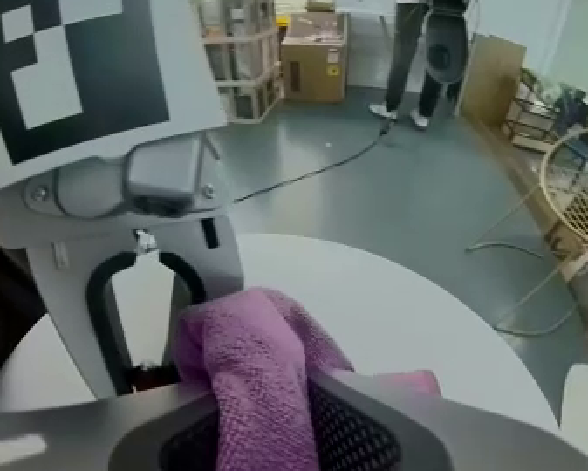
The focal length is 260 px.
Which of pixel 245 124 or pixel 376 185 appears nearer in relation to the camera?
pixel 376 185

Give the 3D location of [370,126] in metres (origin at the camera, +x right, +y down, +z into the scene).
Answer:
(0.570, -0.812, 1.848)

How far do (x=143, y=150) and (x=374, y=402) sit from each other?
3.98 inches

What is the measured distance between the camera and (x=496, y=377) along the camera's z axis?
16.8 cm

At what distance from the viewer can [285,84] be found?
2078 mm

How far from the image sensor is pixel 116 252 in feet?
0.320

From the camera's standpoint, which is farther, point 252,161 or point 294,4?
point 294,4

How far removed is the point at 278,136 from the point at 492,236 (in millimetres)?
1426

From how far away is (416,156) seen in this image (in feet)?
5.238

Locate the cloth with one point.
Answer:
[262,433]

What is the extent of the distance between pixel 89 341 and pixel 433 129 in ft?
7.562

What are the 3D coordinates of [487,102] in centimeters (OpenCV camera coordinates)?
(196.9, -136.5, 218.0)

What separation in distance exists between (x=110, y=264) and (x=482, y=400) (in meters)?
0.259

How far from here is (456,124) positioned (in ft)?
6.466

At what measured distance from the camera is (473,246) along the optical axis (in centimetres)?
111.1

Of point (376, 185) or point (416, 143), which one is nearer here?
point (376, 185)

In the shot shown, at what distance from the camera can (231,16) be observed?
1.343m

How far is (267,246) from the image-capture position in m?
0.259
